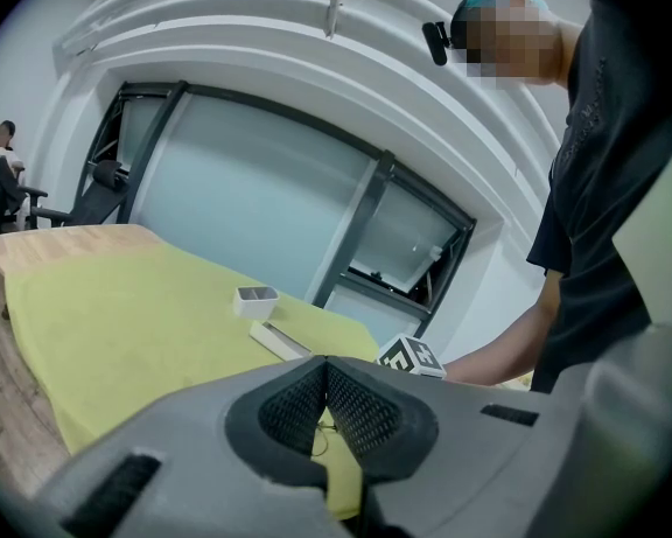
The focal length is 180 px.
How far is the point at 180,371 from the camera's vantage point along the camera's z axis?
0.716 feet

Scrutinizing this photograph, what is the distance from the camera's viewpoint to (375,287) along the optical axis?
4.112 feet

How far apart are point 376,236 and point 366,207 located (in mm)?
352

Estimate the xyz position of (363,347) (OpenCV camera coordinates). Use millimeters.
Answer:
(118, 329, 704)

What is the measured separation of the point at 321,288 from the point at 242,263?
0.584m

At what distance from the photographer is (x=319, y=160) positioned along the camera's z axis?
108.5 cm

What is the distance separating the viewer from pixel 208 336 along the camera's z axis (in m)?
0.338

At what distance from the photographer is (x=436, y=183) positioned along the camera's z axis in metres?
1.139

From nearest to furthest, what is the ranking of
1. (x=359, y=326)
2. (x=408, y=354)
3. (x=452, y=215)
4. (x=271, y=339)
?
(x=408, y=354) < (x=271, y=339) < (x=359, y=326) < (x=452, y=215)

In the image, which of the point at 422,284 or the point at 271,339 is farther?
the point at 422,284

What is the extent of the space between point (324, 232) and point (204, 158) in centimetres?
102.3

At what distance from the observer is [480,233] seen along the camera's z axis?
1.204 meters

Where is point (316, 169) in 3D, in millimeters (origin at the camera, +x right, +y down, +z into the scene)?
(-123, -672, 1096)

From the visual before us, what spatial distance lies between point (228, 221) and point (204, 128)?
0.743 metres

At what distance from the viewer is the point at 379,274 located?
5.210 feet

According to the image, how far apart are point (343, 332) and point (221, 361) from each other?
54.6cm

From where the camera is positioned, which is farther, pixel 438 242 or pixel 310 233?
pixel 438 242

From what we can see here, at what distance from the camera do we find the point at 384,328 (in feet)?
4.715

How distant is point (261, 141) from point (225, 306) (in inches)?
43.88

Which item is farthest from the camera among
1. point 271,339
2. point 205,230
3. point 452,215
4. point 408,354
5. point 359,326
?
point 452,215

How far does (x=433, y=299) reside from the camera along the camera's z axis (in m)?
1.387

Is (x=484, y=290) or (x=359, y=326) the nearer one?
(x=359, y=326)

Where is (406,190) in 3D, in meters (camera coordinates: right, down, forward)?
(0.535, -0.586, 1.228)
